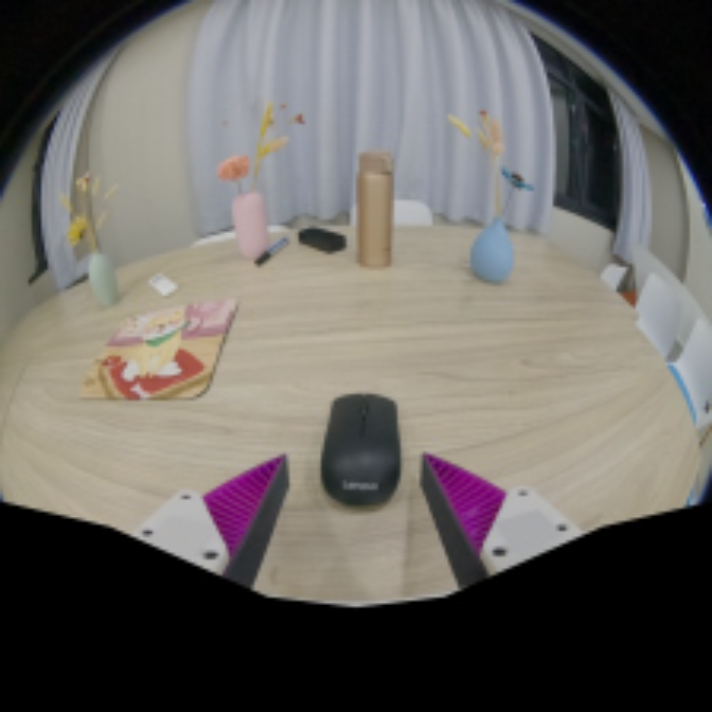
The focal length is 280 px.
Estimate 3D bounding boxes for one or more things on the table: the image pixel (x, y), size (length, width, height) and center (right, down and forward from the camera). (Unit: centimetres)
- black computer mouse: [360, 456], [9.4, 5.5, 3.5], [0.5, 7.1, 20.6] cm

